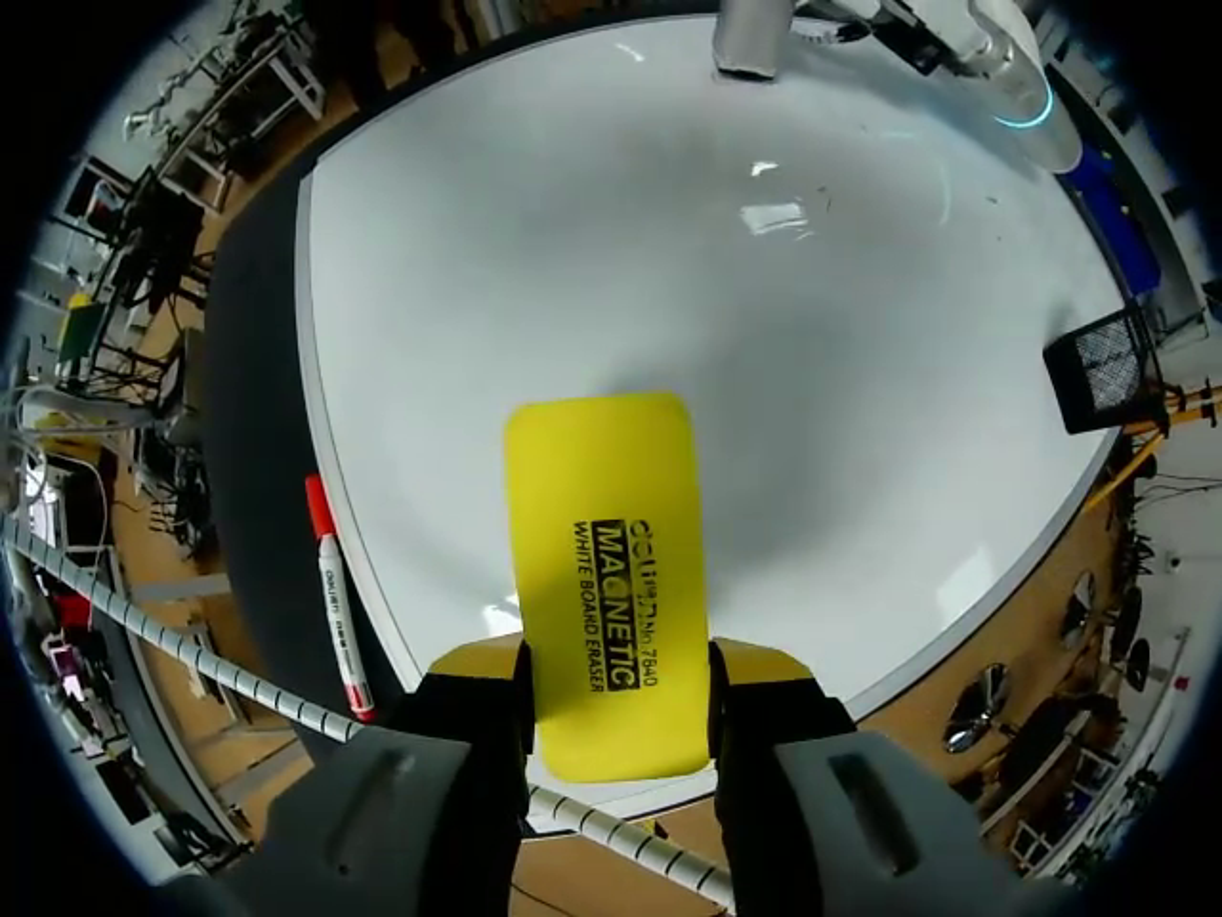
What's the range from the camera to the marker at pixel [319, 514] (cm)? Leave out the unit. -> 18.7
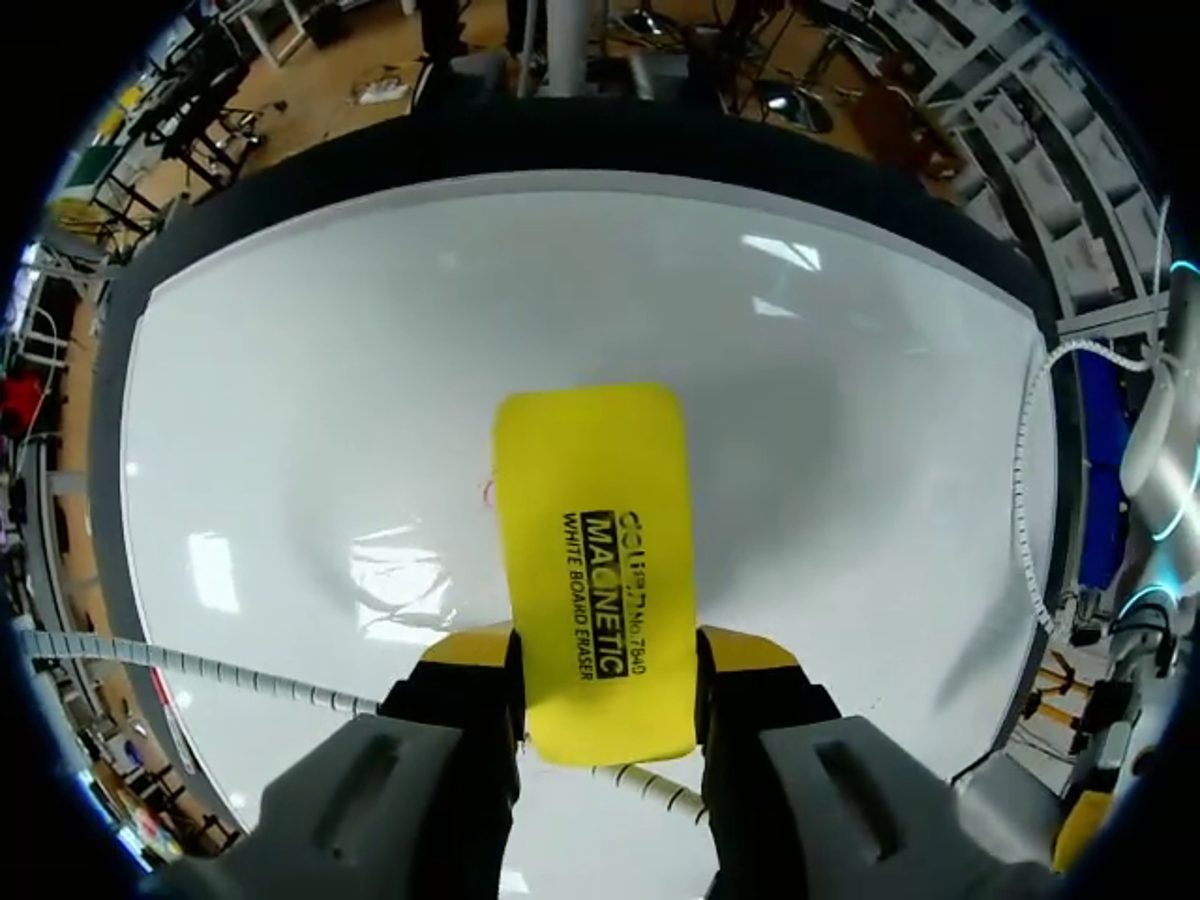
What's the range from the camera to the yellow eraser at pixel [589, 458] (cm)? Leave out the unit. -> 9.7
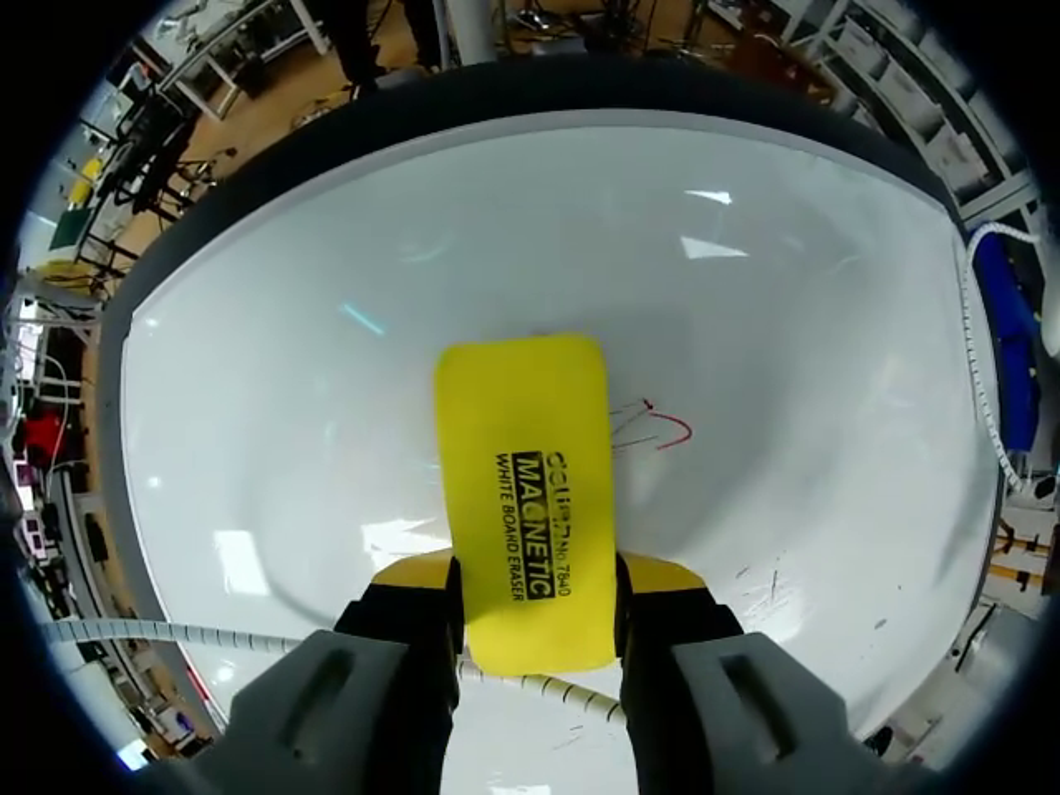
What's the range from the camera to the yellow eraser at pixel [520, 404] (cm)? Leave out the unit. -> 9.7
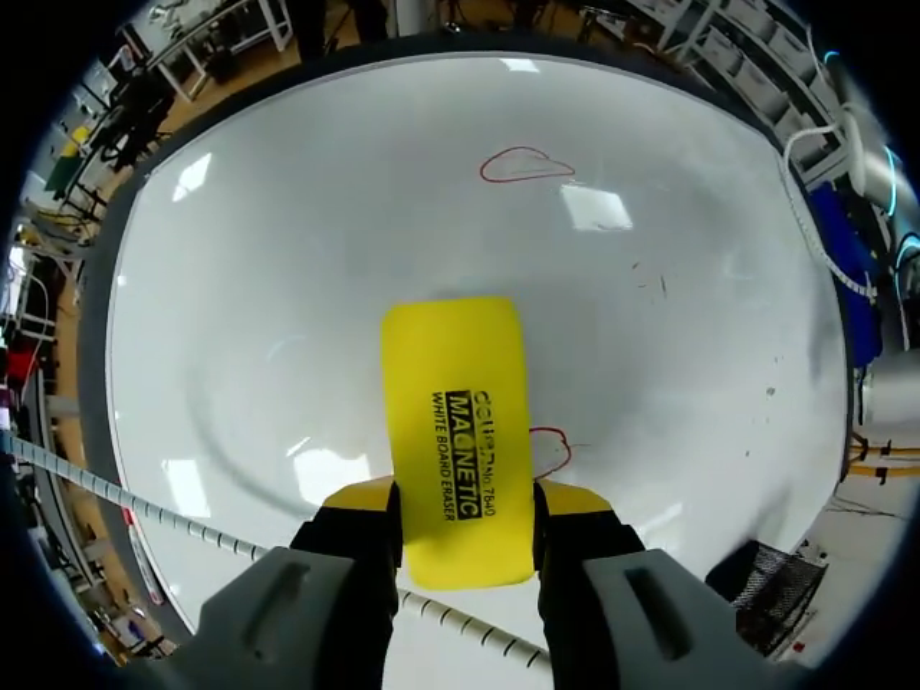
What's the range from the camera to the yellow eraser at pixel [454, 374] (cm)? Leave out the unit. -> 9.8
